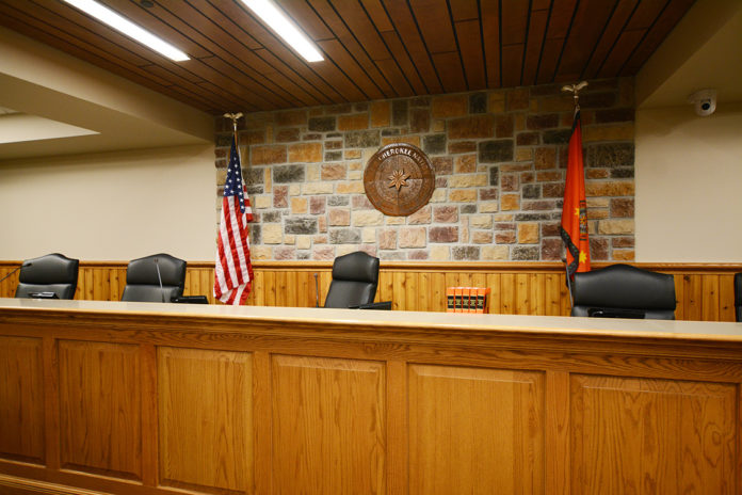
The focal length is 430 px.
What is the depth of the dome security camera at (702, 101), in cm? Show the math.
Opposite edges: (689, 99), (716, 99)
Physical size: about 19.7 cm
Size in pixels = 716 - 689 = 27 px
Depth = focal length * physical size / size in pixels = 430 * 19.7 / 27 = 313.7 cm
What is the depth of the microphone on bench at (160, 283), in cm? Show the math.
Opposite edges: (156, 258), (163, 302)
Physical size: about 32.5 cm
Size in pixels = sqrt((163 - 156)^2 + (302 - 258)^2) = 45 px
Depth = focal length * physical size / size in pixels = 430 * 32.5 / 45 = 310.6 cm
